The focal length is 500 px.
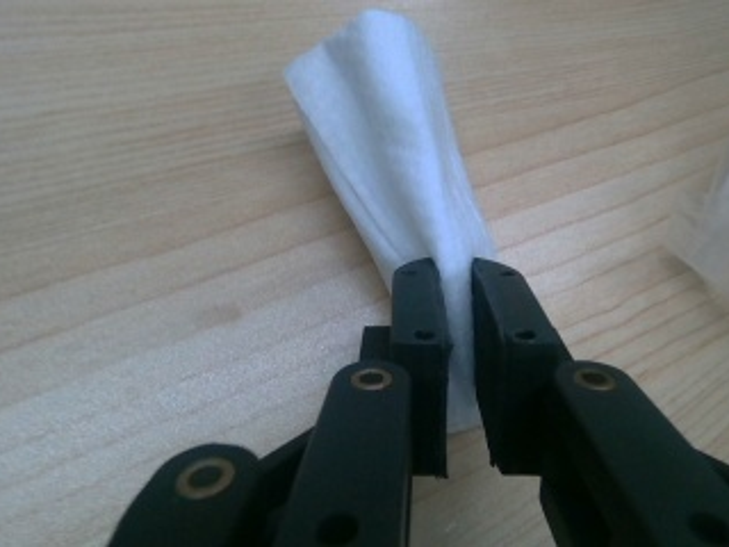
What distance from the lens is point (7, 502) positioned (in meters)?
0.100

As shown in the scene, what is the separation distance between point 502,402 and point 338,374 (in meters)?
0.026

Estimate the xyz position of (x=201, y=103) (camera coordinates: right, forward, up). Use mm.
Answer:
(-43, 136, 45)

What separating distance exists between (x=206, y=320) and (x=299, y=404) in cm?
2.9

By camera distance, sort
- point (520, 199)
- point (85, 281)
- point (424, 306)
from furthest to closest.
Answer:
1. point (520, 199)
2. point (85, 281)
3. point (424, 306)

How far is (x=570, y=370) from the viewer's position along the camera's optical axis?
0.071 metres

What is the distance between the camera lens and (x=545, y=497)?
7.2 cm

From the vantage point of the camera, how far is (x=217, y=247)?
123 millimetres

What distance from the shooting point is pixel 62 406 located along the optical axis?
0.107 m

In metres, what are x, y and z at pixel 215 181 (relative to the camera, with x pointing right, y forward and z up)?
(-0.038, 0.129, 0.023)

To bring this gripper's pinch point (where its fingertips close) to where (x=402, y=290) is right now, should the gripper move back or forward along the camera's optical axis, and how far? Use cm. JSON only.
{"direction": "back", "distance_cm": 2.4}

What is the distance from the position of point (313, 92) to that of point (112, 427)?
81mm

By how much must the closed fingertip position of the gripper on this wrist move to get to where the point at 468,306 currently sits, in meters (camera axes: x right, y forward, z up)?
(0.002, -0.016, 0.001)

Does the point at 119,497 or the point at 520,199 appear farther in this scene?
the point at 520,199

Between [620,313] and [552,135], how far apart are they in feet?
0.190

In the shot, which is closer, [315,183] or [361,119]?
[361,119]

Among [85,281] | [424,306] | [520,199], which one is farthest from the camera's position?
[520,199]

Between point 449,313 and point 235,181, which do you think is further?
point 235,181

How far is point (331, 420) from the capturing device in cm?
6.3

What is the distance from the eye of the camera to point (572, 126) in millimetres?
151

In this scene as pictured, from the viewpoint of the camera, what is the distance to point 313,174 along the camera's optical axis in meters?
0.133

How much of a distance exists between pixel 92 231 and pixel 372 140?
7.0 cm

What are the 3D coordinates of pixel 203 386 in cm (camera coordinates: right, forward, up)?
(-3.5, 11.1, -2.5)

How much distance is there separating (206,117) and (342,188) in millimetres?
53

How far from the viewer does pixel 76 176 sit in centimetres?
12.4

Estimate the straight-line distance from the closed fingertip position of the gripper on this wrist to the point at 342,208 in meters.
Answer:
0.039

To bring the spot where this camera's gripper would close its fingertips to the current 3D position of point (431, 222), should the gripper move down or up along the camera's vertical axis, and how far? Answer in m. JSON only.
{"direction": "up", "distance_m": 0.018}
